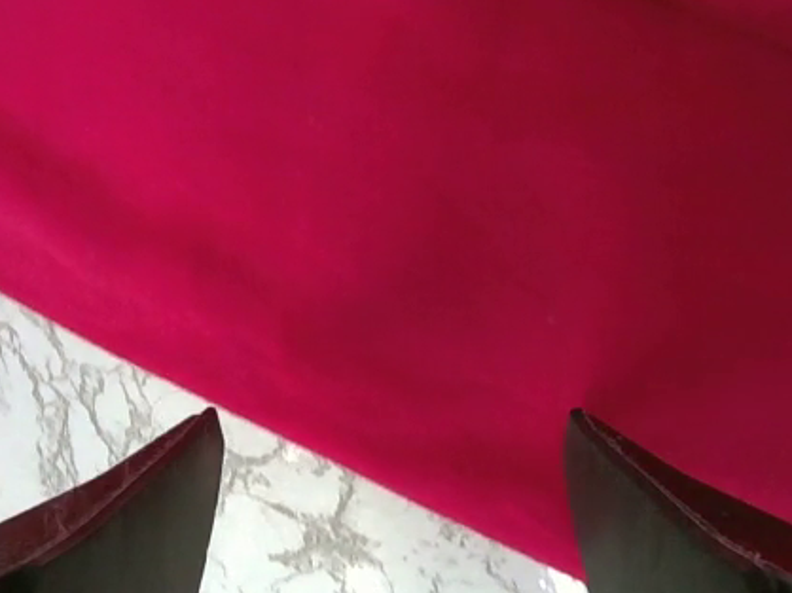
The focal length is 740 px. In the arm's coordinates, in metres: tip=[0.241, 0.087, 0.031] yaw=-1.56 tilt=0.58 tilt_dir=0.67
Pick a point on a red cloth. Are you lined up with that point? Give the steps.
Red cloth: pixel (423, 165)
Where the gripper would land: (422, 389)
Offset right in the image ≈ 0.001 m
Offset up in the image ≈ 0.050 m
Image right, in the arm's axes = (cos(yaw), sin(yaw)) = (cos(-1.56), sin(-1.56)) = (0.011, -1.000)
Image up, in the arm's axes = (-sin(yaw), cos(yaw)) = (1.000, 0.011)
Move = offset right · image right + offset up · image up = 0.001 · (0.011, -1.000) + 0.050 · (1.000, 0.011) = (0.050, 0.000) m
Goal = tip + move = (0.241, 0.087) + (0.050, 0.000) = (0.291, 0.087) m
Distance to move = √(0.050² + 0.000²) = 0.050 m
Lined up (within 0.02 m)? 0.050 ≥ 0.02, so no
